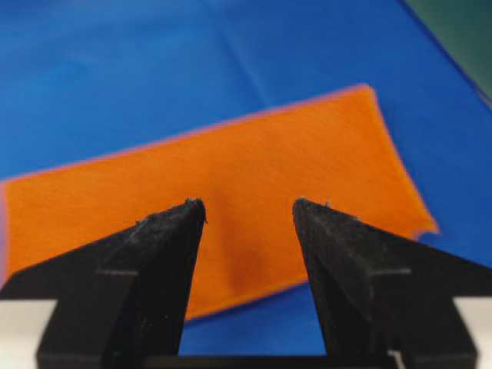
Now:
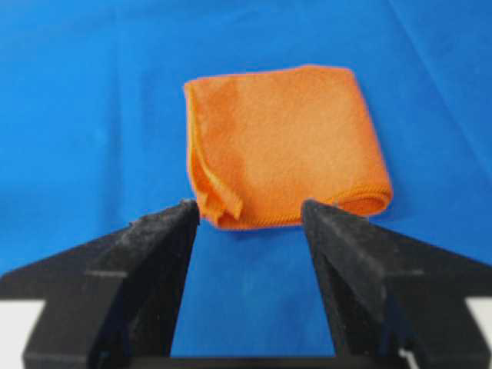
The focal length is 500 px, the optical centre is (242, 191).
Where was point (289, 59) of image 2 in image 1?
[119, 129]
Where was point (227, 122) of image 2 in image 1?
[56, 227]
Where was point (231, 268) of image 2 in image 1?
out of view
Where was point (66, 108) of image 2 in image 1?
out of view
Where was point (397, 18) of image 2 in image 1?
[228, 59]
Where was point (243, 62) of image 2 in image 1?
[68, 142]
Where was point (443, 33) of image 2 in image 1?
[276, 71]
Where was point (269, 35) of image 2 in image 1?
[94, 102]
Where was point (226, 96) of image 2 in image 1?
[50, 194]
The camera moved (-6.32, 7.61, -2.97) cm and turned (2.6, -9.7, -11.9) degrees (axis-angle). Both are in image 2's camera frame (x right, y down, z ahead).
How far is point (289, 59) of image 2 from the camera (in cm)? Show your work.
Match in image 1: (119, 129)
Lens distortion: small
With the camera's turn undone = (119, 129) rotated by (-2.6, 9.7, 11.9) degrees = (218, 138)
Parallax in y = 138 - 59 = 79 px
Pixels from centre = 138 - 191 = -53 px
Depth = (focal length · move down - pixels from centre · move ahead) / parallax = (500 · 7.61 - (-53) · (-2.97)) / 79 = (3805 - 157.41) / 79 = 3647.59 / 79 = 46.2 cm
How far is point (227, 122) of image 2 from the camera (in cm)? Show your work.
Match in image 1: (56, 227)
Lens distortion: small
With the camera's turn undone = (56, 227) rotated by (-2.6, 9.7, 11.9) degrees = (141, 219)
Parallax in y = 219 - 122 = 97 px
Pixels from centre = 219 - 191 = 28 px
Depth = (focal length · move down - pixels from centre · move ahead) / parallax = (500 · 7.61 - 28 · (-2.97)) / 97 = (3805 - (-83.16)) / 97 = 3888.16 / 97 = 40.1 cm
